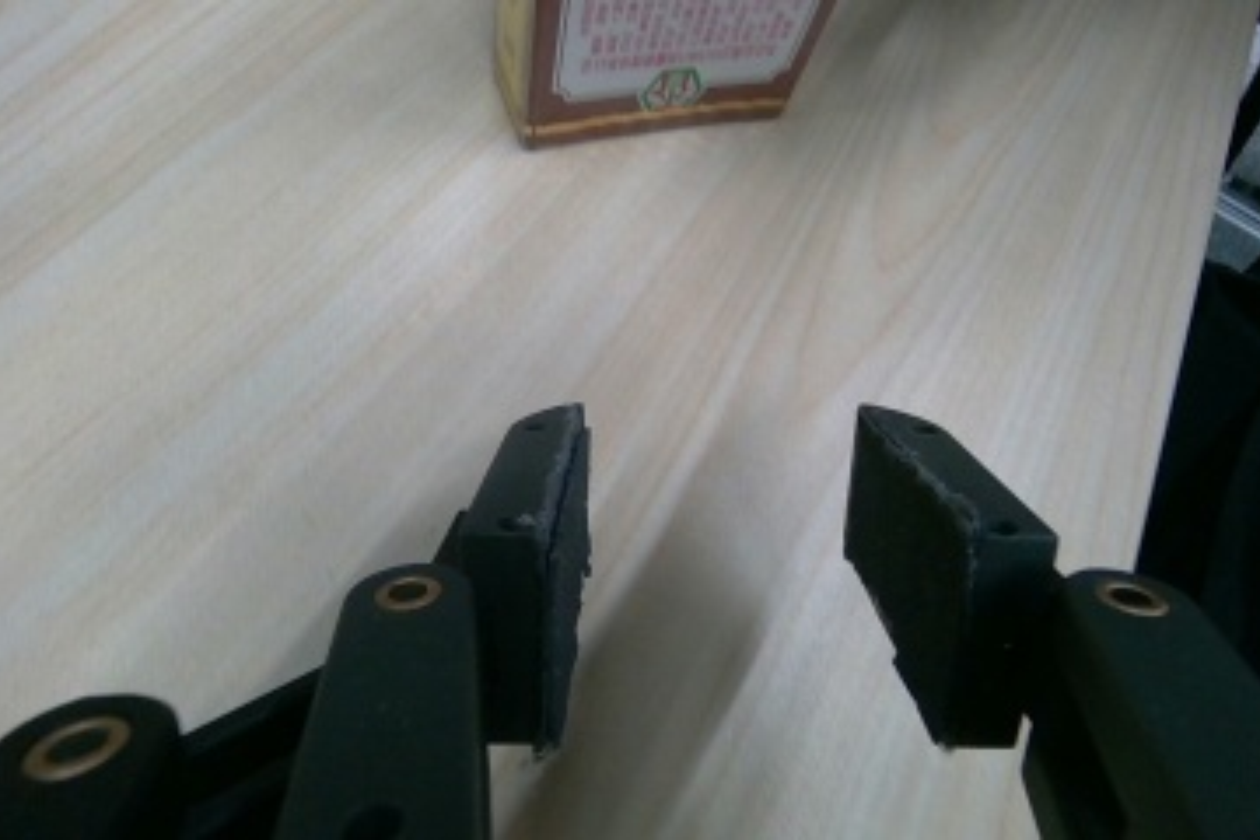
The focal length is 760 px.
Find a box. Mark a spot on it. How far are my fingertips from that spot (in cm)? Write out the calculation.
Where the fingertips would meet: pixel (723, 463), depth ~ 11.2 cm
Box: pixel (610, 64), depth ~ 14.0 cm
Ahead = object depth - fingertip depth = 14.0 - 11.2 = 2.8 cm
Right of the fingertips ~ -1.8 cm
Down from the fingertips ~ -7.2 cm
Distance = sqrt(ahead**2 + right**2 + down**2) = sqrt(2.8**2 + (-1.8)**2 + (-7.2)**2) = 7.9 cm
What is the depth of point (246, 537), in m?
0.111
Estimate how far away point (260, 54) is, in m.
0.146
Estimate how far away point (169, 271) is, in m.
0.125
